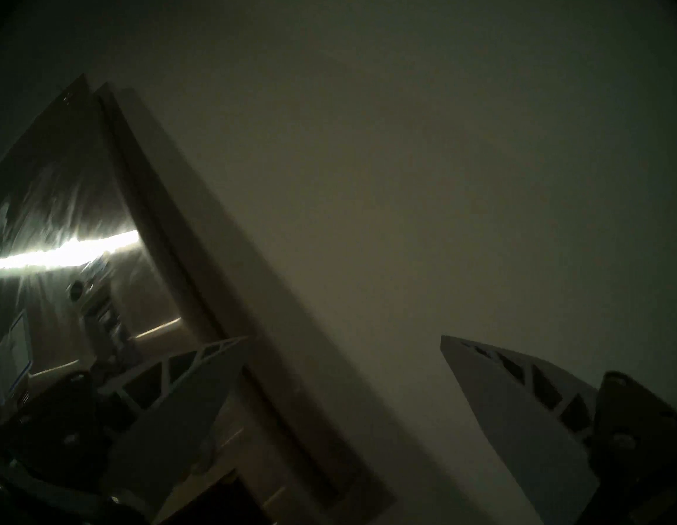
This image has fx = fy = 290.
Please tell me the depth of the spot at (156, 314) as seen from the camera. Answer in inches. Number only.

6.6

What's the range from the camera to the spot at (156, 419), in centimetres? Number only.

6.2

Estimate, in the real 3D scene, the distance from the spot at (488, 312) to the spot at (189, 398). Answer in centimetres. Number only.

18.8

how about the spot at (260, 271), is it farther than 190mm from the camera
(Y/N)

Y

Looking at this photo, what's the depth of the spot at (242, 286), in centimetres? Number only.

23.2

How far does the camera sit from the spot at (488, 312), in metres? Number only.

0.192

